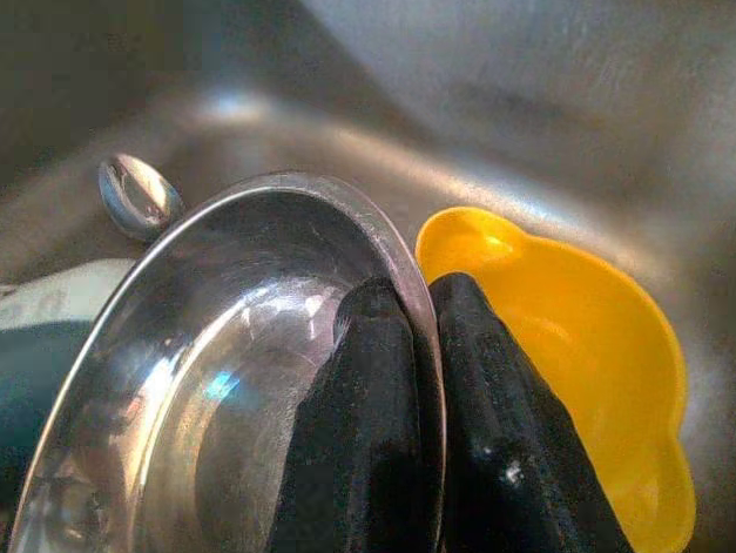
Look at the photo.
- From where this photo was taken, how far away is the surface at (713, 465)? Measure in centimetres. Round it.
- Its depth is about 18 centimetres.
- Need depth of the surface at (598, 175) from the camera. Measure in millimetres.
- That's 231 millimetres.
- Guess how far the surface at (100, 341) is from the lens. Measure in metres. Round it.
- Approximately 0.17 metres.
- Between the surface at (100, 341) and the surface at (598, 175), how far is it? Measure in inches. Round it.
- Estimated: 9 inches.
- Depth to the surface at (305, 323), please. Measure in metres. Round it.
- That's 0.15 metres.
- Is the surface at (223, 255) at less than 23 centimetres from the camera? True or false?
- true
